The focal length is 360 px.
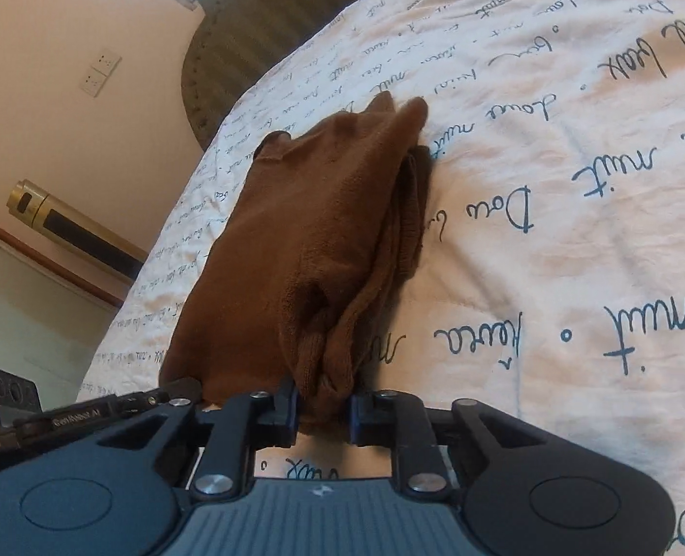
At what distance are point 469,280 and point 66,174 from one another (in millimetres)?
1341

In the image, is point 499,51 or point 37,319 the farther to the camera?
point 37,319

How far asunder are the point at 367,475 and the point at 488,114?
0.200 m

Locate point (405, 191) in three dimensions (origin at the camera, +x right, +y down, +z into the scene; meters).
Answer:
(0.032, -0.045, 0.181)

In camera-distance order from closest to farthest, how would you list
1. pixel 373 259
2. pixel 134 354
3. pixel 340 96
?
pixel 373 259 < pixel 340 96 < pixel 134 354

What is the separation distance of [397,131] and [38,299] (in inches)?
54.20

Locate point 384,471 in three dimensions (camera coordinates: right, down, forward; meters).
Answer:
(0.018, 0.078, 0.132)

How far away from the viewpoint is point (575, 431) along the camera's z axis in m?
0.091

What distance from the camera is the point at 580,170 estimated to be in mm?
128

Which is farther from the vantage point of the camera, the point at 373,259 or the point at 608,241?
the point at 373,259

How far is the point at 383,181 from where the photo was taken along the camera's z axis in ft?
0.549

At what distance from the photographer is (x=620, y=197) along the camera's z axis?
10.8cm

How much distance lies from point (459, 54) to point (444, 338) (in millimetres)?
241

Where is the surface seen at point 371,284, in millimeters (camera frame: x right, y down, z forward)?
(13, 3, 155)

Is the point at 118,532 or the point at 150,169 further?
the point at 150,169

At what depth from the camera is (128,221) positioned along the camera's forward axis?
110.2 centimetres

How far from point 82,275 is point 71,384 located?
52.0 cm

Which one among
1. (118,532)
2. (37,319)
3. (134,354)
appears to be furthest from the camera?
(37,319)

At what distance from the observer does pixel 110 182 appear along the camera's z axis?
1.035 metres

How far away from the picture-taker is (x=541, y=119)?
15.6cm

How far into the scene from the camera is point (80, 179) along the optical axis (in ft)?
3.224

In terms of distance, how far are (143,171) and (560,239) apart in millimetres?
1272

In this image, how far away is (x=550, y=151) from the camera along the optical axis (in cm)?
14.4
